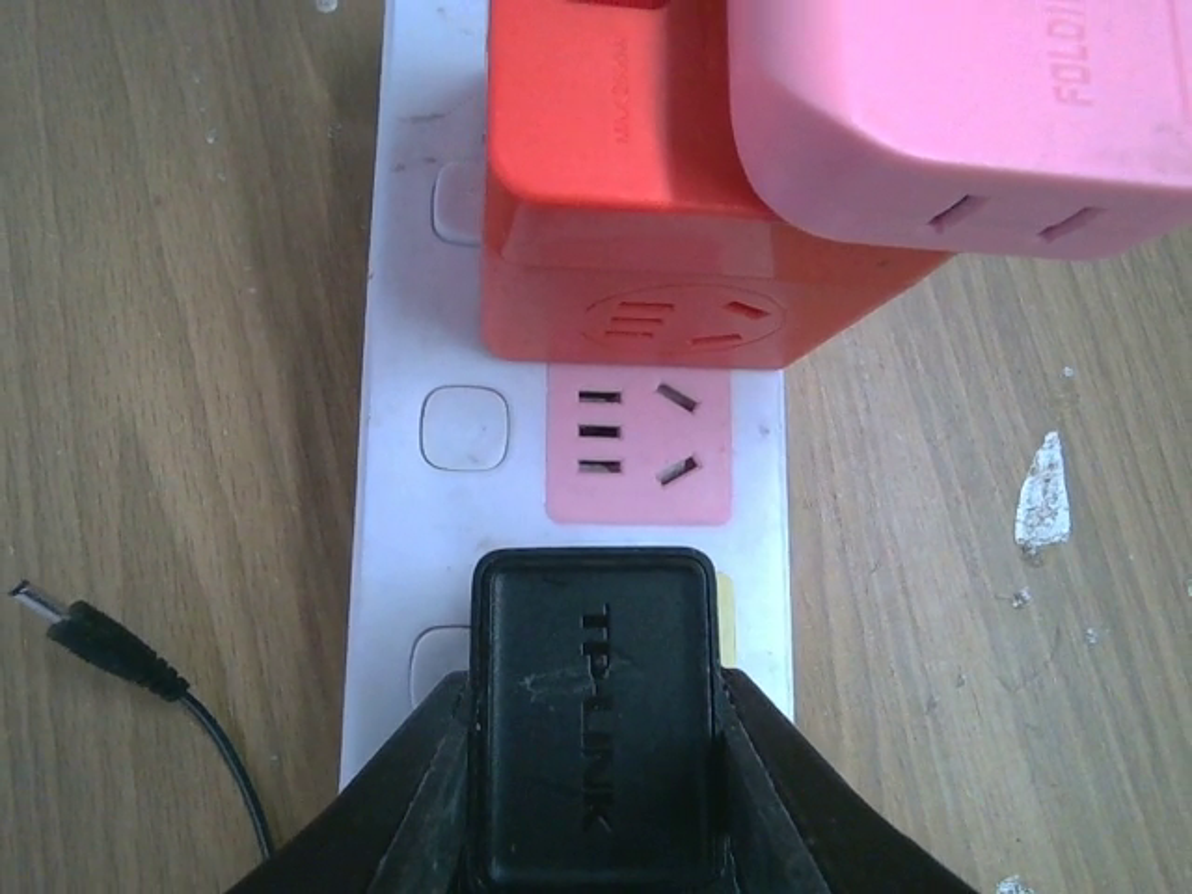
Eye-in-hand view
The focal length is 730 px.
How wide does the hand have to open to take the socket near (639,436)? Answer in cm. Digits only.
3.3
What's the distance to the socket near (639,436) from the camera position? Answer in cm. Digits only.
13.3
